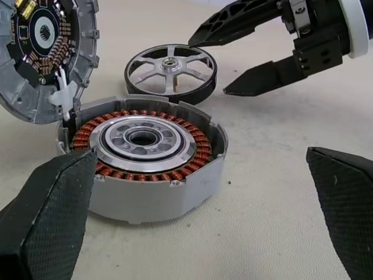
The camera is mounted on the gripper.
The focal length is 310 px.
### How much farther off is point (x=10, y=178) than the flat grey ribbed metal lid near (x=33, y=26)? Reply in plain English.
My estimate is 2.6 cm.

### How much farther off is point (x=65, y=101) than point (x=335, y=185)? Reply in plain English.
My estimate is 8.6 cm.

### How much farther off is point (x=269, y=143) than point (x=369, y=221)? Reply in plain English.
My estimate is 16.8 cm.

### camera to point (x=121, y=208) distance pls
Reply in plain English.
Around 15.1 cm.

